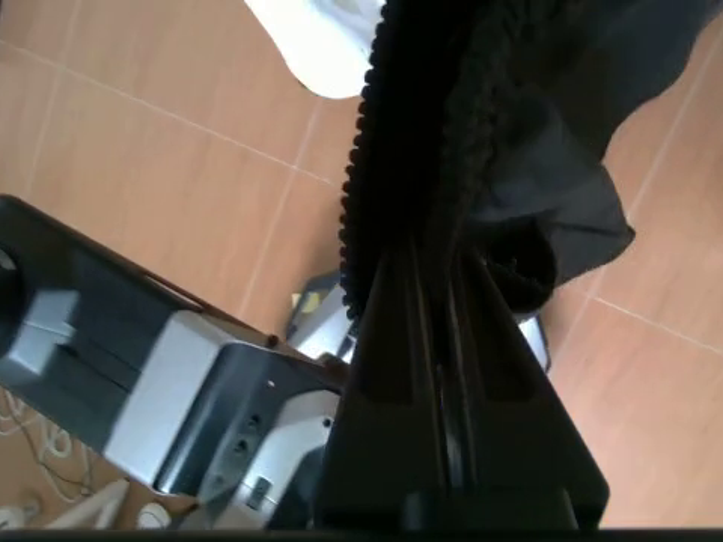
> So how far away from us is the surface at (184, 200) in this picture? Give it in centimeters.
144.5 cm
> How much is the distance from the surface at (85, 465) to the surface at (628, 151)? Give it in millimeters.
1957 mm
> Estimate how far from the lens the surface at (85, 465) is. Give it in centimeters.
174.9 cm
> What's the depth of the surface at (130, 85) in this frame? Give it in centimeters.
146.9 cm
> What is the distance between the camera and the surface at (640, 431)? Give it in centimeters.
114.3 cm
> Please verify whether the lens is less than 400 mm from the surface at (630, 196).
no
